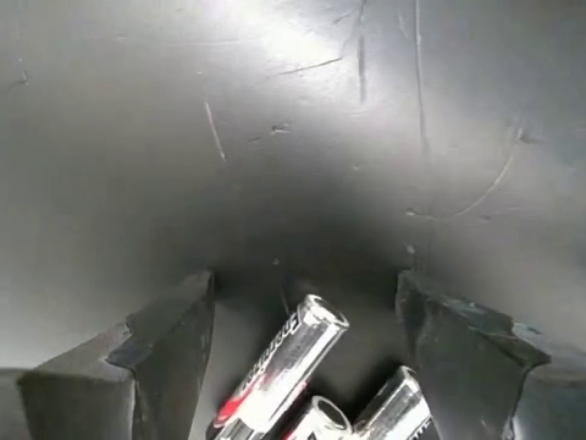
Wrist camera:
the spot at pixel (358, 240) observed depth - 11.1 centimetres
the spot at pixel (89, 122) → the spot at pixel (277, 236) length - 6.2 centimetres
the spot at pixel (126, 262) distance to camera - 11.3 centimetres
the spot at pixel (277, 236) distance to camera - 11.1 centimetres
the spot at pixel (310, 104) distance from lens - 10.7 centimetres
